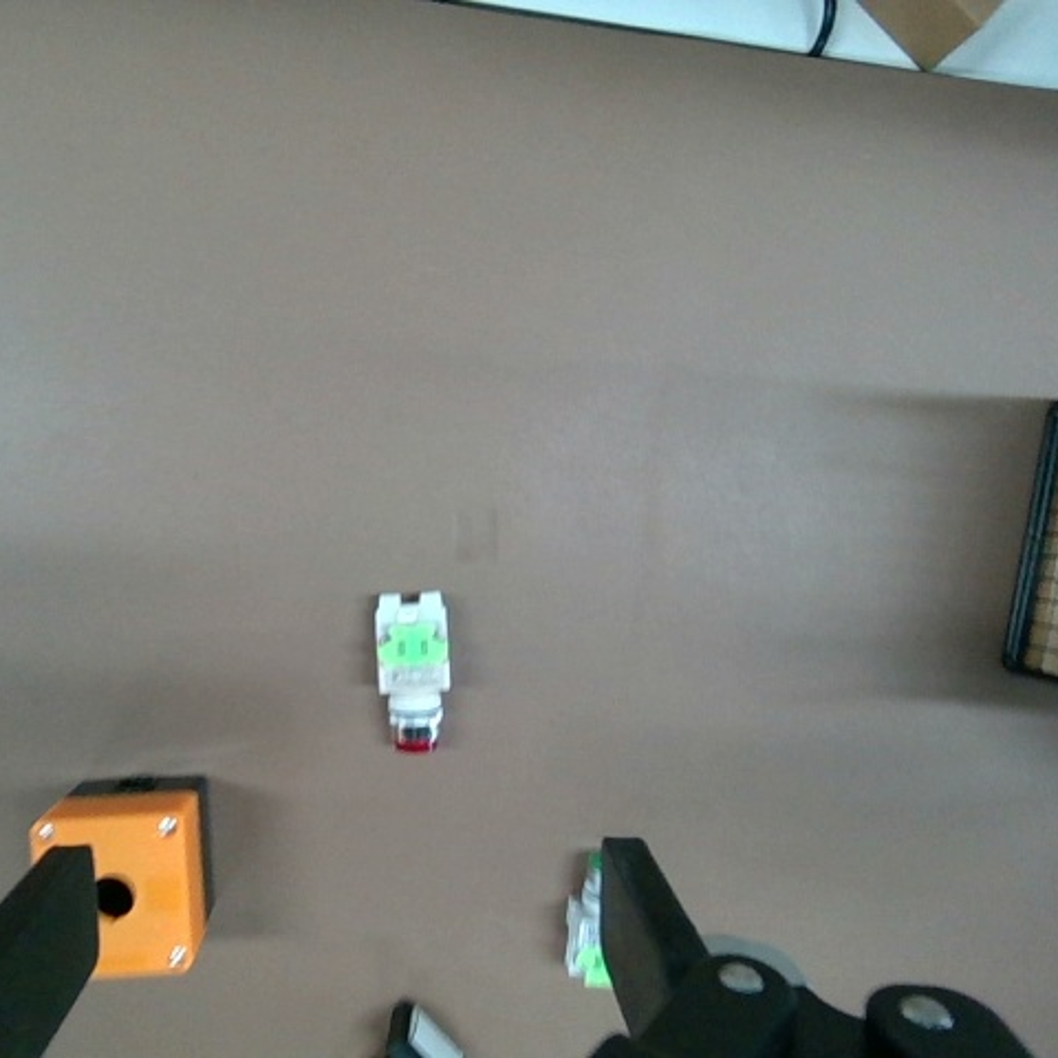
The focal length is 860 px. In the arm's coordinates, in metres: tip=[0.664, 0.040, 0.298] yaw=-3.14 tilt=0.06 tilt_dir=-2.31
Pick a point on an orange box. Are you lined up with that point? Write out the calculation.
Orange box: pixel (144, 825)
Spot straight below the gripper: (368, 628)
Gap right in the picture ≈ -0.107 m
Gap up in the picture ≈ -0.082 m
Picture right, in the arm's axes = (cos(yaw), sin(yaw)) = (cos(-3.14), sin(-3.14)) = (-1.000, -0.002)
Picture up, in the arm's axes = (-sin(yaw), cos(yaw)) = (0.002, -1.000)
Move = gap right × picture right + gap up × picture up = -0.107 × (-1.000, -0.002) + (-0.082) × (0.002, -1.000) = (0.107, 0.082) m
New position = tip + move = (0.664, 0.040) + (0.107, 0.082) = (0.771, 0.122) m
Distance to move = √(0.107² + 0.082²) = 0.135 m
Lined up (within 0.02 m)? 0.135 ≥ 0.02, so no
